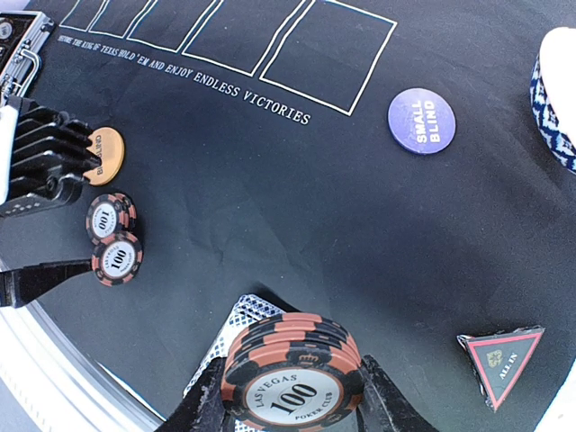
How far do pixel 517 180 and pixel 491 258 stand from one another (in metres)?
0.059

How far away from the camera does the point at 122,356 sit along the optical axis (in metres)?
0.195

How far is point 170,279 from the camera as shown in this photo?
19.7cm

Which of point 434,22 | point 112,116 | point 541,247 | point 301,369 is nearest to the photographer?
point 301,369

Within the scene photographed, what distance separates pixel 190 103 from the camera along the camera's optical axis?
21.1 cm

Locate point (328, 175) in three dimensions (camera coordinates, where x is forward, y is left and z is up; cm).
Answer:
(19.0, -2.4, 2.4)

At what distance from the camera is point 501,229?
17.0 centimetres

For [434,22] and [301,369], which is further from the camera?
[434,22]

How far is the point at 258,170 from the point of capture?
19.7 centimetres

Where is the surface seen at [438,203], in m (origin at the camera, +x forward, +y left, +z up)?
(0.178, -0.094, 0.006)

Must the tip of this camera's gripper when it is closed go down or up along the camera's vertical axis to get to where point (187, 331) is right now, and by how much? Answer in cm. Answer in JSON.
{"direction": "down", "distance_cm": 2.8}

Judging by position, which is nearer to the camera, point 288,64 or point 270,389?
point 270,389

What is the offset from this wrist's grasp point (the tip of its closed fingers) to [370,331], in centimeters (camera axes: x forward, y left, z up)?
(8.2, -4.8, -2.0)

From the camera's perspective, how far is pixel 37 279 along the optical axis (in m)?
0.124

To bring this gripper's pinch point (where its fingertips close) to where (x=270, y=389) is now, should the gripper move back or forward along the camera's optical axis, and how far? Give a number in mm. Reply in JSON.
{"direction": "back", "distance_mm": 19}

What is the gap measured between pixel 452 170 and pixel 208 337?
0.637 ft

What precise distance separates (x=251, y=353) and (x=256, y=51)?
0.209m

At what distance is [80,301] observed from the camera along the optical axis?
0.206 meters

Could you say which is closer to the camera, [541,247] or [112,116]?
[541,247]

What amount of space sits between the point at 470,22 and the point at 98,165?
1.036 feet

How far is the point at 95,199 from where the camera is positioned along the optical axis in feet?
0.665

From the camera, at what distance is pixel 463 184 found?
17.7 centimetres

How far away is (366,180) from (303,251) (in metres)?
0.059

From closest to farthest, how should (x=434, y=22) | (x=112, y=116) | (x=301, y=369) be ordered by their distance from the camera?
1. (x=301, y=369)
2. (x=434, y=22)
3. (x=112, y=116)

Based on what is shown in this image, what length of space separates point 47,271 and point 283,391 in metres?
0.147

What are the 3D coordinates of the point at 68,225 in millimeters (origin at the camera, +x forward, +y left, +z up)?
(215, 189, -10)

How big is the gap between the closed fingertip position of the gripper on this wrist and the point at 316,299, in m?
0.090
